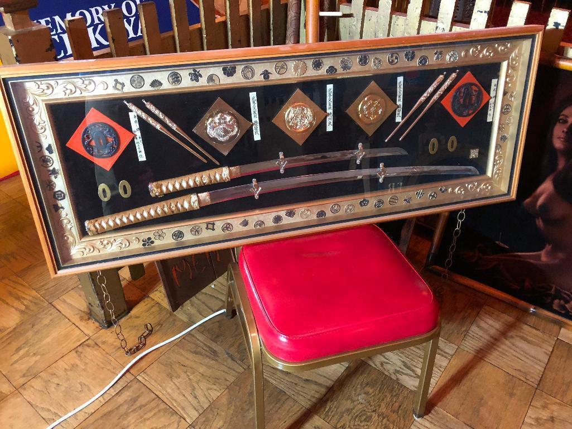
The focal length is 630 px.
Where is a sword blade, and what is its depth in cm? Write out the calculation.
Location: (332, 179)
Opposite edges: (208, 193), (474, 167)
Span in pixels = √((474 - 208)² + (193 - 167)²) = 267 px
True span ≈ 60.2 cm
Distance from the camera = focal length × true span / span in pixels = 630 × 60.2 / 267 = 142.0 cm
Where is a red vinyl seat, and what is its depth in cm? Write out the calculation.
Location: (335, 294)
Opposite edges: (247, 290), (434, 297)
Span in pixels = √((434 - 247)² + (297 - 290)²) = 187 px
True span ≈ 41.7 cm
Distance from the camera = focal length × true span / span in pixels = 630 × 41.7 / 187 = 140.5 cm
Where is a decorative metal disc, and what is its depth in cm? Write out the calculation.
Location: (100, 140)
Opposite edges: (83, 130), (116, 150)
Span in pixels = √((116 - 83)² + (150 - 130)²) = 39 px
True span ≈ 7.8 cm
Distance from the camera = focal length × true span / span in pixels = 630 × 7.8 / 39 = 126.0 cm
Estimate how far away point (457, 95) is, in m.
1.440
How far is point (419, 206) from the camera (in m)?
1.523
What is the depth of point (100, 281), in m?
1.778
